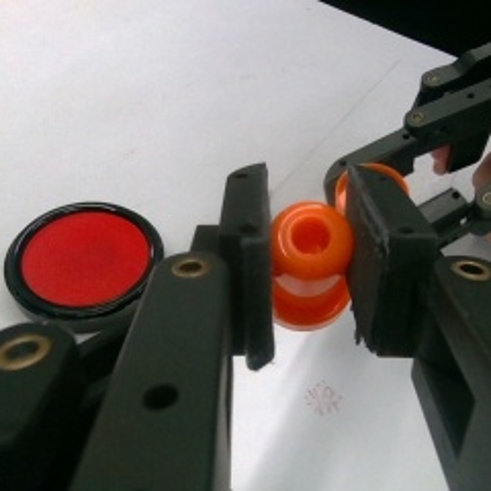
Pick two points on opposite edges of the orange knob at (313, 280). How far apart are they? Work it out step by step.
Physical size ≈ 3.0 cm
Edges: (313, 203), (313, 328)
Size in the image = 328 − 203 = 125 px
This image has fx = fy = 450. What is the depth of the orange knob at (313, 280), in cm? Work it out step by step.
Distance = focal length × physical size ÷ size in the image = 450 × 3.0 ÷ 125 = 10.8 cm
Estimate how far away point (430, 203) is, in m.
0.160
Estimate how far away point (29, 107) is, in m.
0.281
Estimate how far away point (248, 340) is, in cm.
8.6
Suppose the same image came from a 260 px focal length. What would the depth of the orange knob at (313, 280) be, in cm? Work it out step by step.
Distance = focal length × physical size ÷ size in the image = 260 × 3.0 ÷ 125 = 6.2 cm
